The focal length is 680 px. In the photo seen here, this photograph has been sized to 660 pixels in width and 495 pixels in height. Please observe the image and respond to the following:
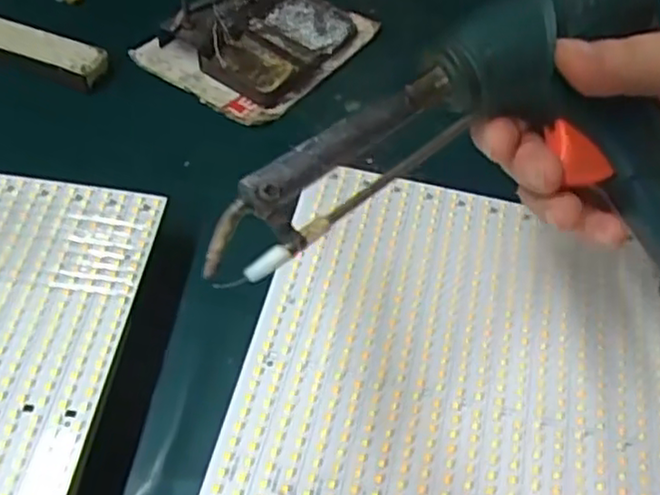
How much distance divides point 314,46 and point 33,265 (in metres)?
0.260

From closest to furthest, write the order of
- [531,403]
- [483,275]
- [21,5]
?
[531,403] → [483,275] → [21,5]

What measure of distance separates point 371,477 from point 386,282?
0.098 meters

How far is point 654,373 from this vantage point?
0.315m

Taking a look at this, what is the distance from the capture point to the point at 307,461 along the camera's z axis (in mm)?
285

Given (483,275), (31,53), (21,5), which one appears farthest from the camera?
(21,5)

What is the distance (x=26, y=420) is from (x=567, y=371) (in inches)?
9.48

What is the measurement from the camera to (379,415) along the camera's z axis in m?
0.298

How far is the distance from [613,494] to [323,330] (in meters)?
0.143

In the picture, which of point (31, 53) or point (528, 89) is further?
point (31, 53)

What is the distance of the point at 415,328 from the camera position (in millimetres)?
326

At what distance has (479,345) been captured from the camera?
32.2 cm

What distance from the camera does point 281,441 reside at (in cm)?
29.0

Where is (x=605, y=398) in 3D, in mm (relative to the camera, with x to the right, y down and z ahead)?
(125, 69, 307)

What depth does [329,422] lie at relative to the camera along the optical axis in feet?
0.971

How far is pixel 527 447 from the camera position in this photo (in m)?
0.293

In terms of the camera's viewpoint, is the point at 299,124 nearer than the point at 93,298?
No

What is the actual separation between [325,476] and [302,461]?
0.012 m

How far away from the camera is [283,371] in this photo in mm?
310

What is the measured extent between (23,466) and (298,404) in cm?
11.4

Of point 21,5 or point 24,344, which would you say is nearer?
point 24,344

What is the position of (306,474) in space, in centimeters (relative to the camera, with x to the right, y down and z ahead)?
(-0.9, 9.4, 28.2)

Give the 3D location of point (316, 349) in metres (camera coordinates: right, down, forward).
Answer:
(-0.006, 0.048, 0.318)
